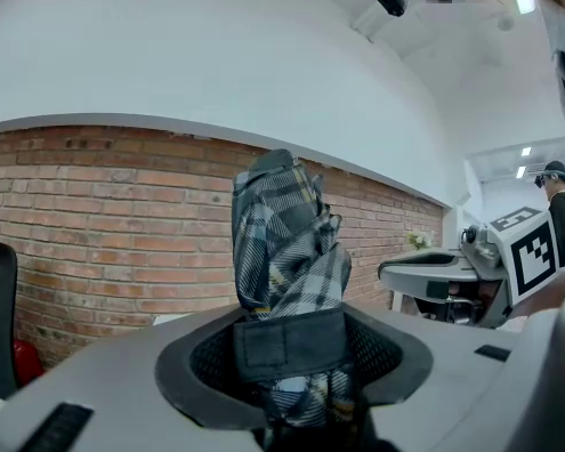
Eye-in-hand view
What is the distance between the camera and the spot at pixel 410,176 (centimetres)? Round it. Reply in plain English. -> Maybe 106 cm.
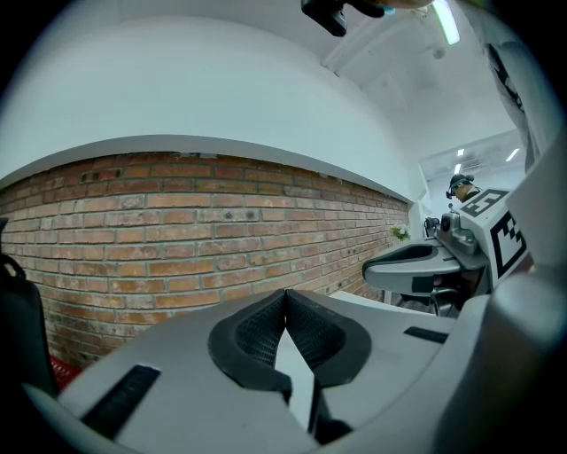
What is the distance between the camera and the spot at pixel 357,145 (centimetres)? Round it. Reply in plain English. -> Maybe 77 cm.
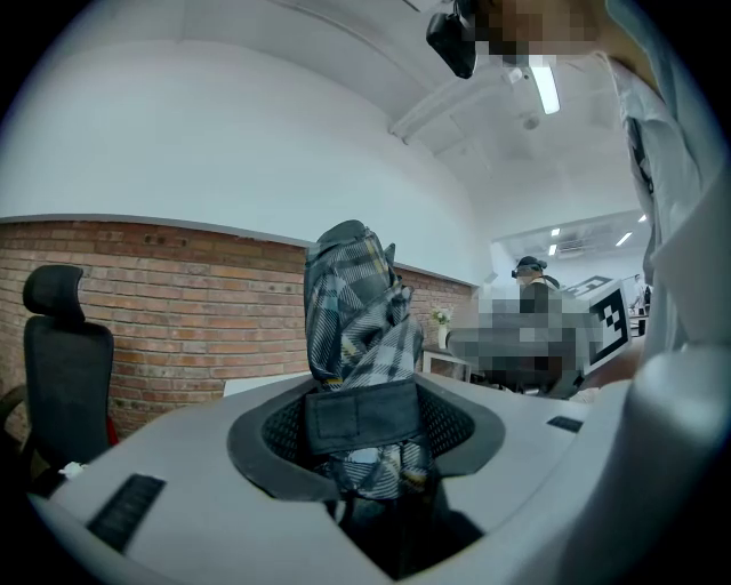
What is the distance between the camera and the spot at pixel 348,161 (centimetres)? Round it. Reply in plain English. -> Maybe 102 cm.
